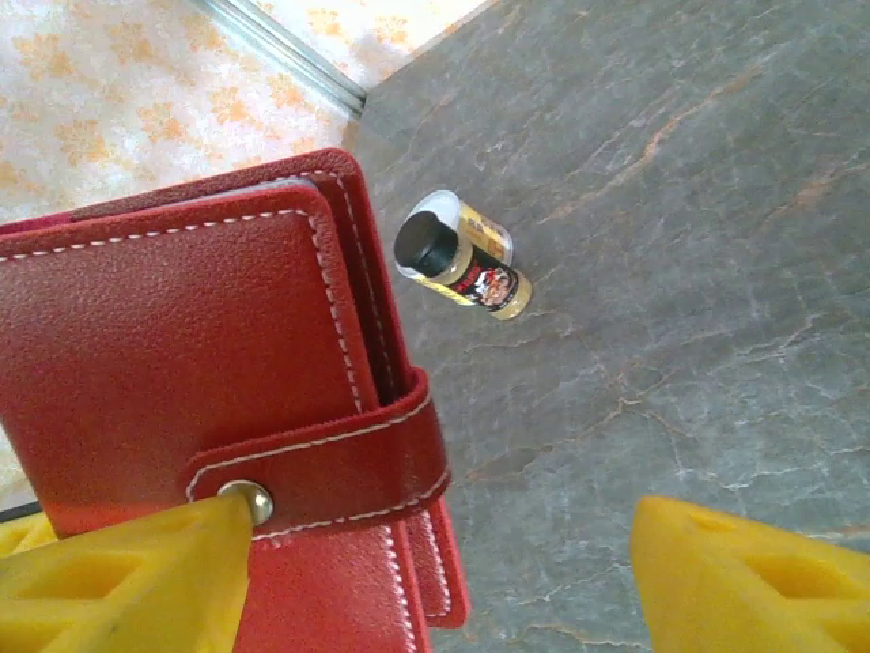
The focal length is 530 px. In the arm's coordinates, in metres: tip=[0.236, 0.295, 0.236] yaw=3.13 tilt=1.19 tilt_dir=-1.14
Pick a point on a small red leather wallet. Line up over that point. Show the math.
Small red leather wallet: at (200, 336)
Where the gripper would land: (442, 522)
Gap right in the picture ≈ -0.013 m
Gap up in the picture ≈ 0.025 m
Picture right, in the arm's axes = (cos(yaw), sin(yaw)) = (cos(3.13), sin(3.13)) = (-1.000, 0.012)
Picture up, in the arm's axes = (-sin(yaw), cos(yaw)) = (-0.012, -1.000)
Move = gap right × picture right + gap up × picture up = -0.013 × (-1.000, 0.012) + 0.025 × (-0.012, -1.000) = (0.013, -0.025) m
Goal = tip + move = (0.236, 0.295) + (0.013, -0.025) = (0.249, 0.270) m
Distance to move = √(0.013² + (-0.025)²) = 0.028 m
Already lined up (within 0.02 m)? 0.028 ≥ 0.02, so no
